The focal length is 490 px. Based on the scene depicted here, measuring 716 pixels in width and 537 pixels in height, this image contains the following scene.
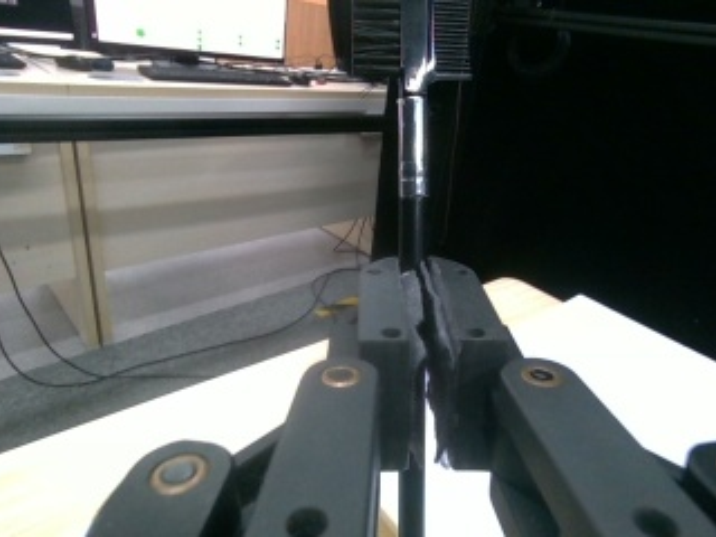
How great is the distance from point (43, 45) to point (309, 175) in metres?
0.85

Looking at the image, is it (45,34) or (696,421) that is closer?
(696,421)

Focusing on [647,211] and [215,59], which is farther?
[215,59]

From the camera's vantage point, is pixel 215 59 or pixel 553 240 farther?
pixel 215 59

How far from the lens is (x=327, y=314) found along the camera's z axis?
1808 millimetres

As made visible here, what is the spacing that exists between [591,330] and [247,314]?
4.466ft

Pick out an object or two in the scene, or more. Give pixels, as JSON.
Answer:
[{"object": "brush", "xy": [408, 135]}]

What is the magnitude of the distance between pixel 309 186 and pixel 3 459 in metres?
1.43

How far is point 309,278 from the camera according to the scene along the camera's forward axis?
202.2 cm

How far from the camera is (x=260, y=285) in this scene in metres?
1.88

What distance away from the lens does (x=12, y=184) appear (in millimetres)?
1091

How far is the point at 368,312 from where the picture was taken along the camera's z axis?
85mm

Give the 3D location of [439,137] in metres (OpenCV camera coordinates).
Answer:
(0.227, -0.363, 1.341)

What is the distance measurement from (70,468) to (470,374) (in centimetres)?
34.7

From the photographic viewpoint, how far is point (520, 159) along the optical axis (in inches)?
49.26

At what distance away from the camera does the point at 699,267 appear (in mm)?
948

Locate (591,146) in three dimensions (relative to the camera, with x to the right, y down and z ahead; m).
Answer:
(0.532, -0.277, 1.088)

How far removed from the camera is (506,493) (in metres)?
0.07
